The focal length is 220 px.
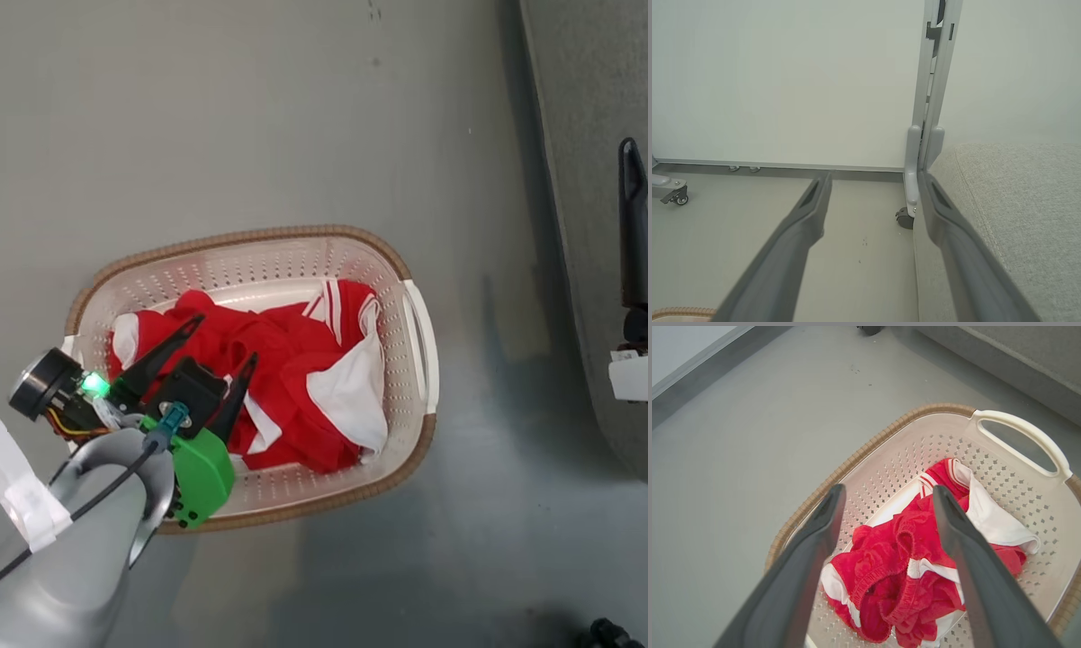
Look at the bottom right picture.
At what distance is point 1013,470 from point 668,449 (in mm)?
669

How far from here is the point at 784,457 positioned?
1.451ft

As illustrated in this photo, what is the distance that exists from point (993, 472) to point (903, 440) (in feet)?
0.412

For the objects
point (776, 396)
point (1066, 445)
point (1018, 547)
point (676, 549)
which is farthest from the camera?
point (776, 396)

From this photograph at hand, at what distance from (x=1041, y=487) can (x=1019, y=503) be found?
45 millimetres

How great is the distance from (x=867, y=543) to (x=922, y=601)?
10.0 centimetres

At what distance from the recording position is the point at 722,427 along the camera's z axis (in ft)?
1.624

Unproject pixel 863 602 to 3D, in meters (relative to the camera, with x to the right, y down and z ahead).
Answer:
(-0.002, 0.139, 0.268)

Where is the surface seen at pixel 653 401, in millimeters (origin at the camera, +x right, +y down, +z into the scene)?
(-537, -214, 556)

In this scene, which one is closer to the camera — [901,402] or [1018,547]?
[1018,547]

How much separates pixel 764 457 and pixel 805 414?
12.2cm

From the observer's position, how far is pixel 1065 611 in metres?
0.163

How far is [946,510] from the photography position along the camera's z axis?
8.8cm

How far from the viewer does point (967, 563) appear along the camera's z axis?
0.069 meters

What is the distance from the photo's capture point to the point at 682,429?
20.25 inches

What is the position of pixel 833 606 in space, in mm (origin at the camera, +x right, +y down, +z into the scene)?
(-39, 146, 272)

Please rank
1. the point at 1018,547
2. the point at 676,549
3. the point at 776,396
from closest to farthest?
the point at 1018,547 → the point at 676,549 → the point at 776,396

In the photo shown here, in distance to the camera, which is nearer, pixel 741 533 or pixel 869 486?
pixel 869 486

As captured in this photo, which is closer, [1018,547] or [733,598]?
[1018,547]

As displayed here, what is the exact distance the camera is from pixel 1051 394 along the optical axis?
1.007ft

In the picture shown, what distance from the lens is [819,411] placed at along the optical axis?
1.524 feet

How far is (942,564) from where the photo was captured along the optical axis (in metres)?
0.268

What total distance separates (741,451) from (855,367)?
0.306 m
